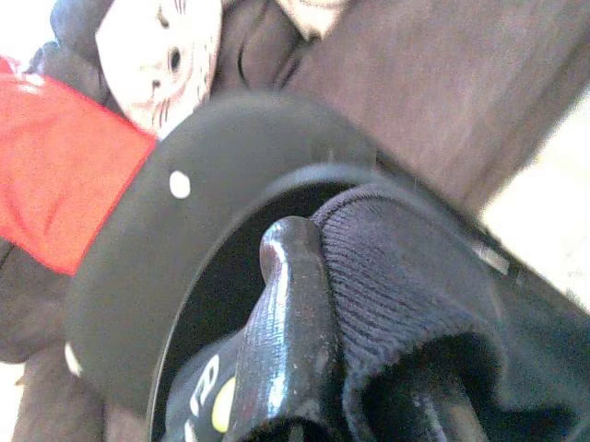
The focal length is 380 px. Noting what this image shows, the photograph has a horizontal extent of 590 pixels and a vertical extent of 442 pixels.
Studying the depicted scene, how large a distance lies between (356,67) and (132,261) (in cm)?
51.6

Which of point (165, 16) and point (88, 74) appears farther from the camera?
point (88, 74)

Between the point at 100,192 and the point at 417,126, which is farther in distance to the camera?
the point at 100,192

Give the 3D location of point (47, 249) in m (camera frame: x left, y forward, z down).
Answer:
(0.541, 0.813, 0.067)

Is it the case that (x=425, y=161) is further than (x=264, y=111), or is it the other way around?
(x=425, y=161)

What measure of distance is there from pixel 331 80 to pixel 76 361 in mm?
614

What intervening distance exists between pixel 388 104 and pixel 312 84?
205mm

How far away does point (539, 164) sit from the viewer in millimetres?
841

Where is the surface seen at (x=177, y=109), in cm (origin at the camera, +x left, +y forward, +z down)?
(26.1, 82.3, -24.0)

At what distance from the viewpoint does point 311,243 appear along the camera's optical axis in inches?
3.09

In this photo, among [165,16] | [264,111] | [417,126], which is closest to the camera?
[264,111]

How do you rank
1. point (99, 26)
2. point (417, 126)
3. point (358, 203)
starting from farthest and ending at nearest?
1. point (99, 26)
2. point (417, 126)
3. point (358, 203)

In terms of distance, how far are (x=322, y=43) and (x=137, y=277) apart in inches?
24.86

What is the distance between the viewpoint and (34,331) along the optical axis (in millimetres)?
1009

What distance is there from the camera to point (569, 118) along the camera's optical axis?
0.83 metres

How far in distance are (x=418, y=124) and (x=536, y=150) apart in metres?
0.44

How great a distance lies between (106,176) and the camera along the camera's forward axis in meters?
0.81

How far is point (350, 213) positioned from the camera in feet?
0.29

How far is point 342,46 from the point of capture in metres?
0.74

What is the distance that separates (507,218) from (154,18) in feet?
2.81

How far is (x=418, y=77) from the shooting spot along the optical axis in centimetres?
60.3

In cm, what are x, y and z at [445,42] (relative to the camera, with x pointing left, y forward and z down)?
(-23.7, 59.2, -27.9)

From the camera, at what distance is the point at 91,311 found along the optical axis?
410 mm
